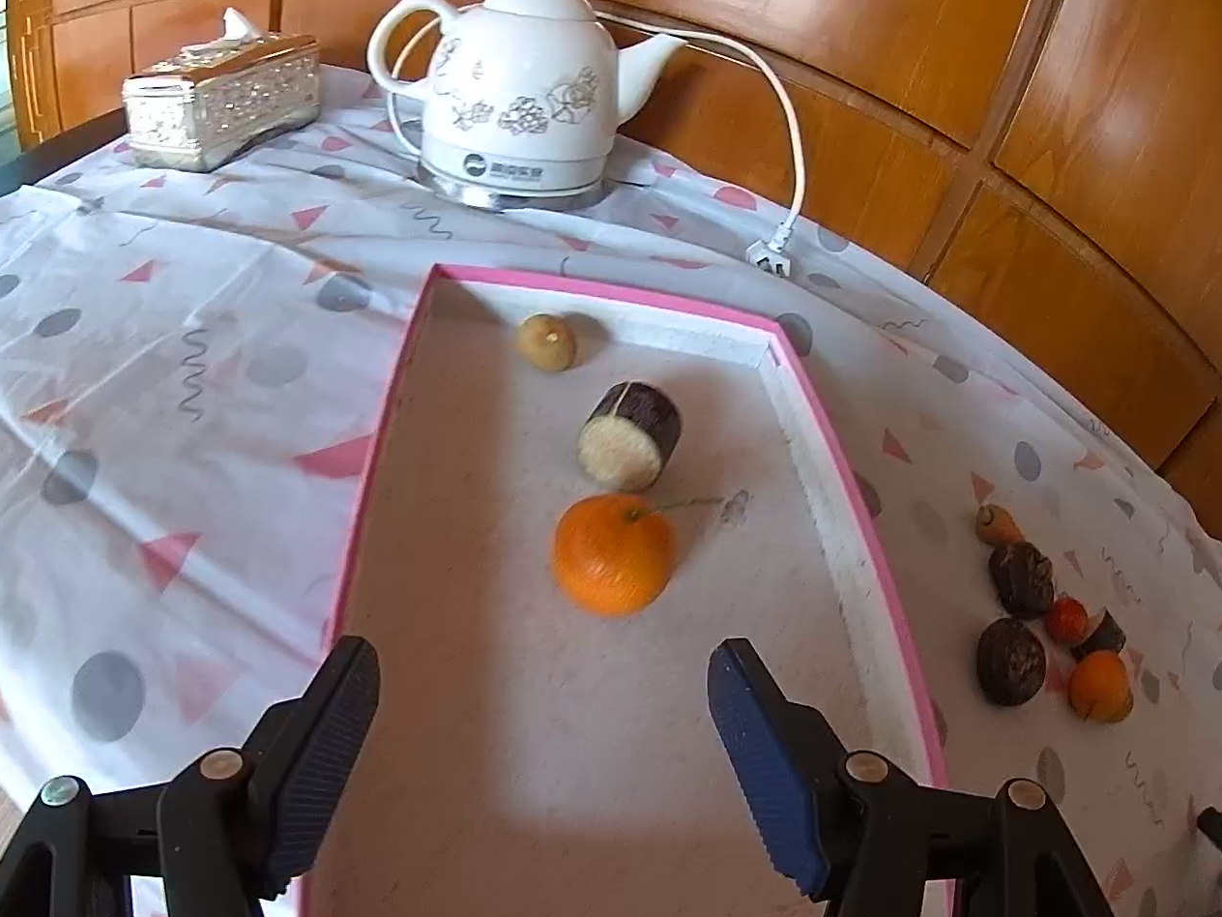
Q: If the kettle seen at column 527, row 90 gets picked up only if it is not closer to the camera than the dark round fruit seen at column 1010, row 658, does the kettle seen at column 527, row 90 get picked up? Answer in JSON.
A: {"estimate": "yes"}
Q: If tape were laid horizontally from the left edge of the picture, which would it reach only using more tape, the kettle seen at column 527, row 90 or the dark round fruit seen at column 1010, row 658? Answer in JSON.
A: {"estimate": "the dark round fruit"}
Q: If this image were a map with north pointing up, which of the orange seen at column 613, row 548 or the kettle seen at column 527, row 90 would lie further north? Answer in JSON.
A: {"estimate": "the kettle"}
Q: Working left-to-right across the frame, which of the kettle seen at column 527, row 90 and the dark round fruit seen at column 1010, row 658 gets handled last, the dark round fruit seen at column 1010, row 658 or the kettle seen at column 527, row 90? Answer in JSON.
A: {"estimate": "the dark round fruit"}
Q: For the orange seen at column 613, row 548 and the kettle seen at column 527, row 90 to be equally far from the camera by moving only the kettle seen at column 527, row 90, should the kettle seen at column 527, row 90 go toward the camera or away from the camera? Answer in JSON.
A: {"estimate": "toward the camera"}
